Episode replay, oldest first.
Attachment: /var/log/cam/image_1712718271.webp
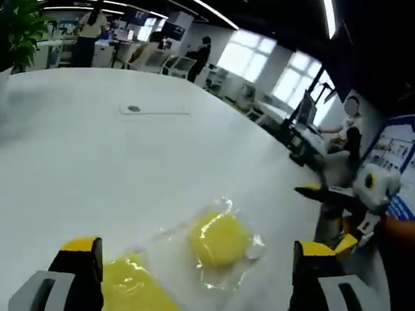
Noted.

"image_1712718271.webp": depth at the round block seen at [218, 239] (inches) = 7.7
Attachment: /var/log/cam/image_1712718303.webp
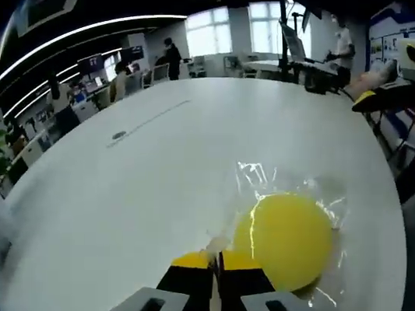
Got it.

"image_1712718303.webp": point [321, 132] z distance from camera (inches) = 10.7
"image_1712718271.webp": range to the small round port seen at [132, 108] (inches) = 18.0
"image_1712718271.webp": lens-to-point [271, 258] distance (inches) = 9.6
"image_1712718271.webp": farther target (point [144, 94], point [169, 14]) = point [169, 14]
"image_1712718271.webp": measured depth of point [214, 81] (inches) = 163.6
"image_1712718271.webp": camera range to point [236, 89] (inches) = 174.2
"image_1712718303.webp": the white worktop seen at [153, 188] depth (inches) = 8.2
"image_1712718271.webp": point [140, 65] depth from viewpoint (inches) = 76.5
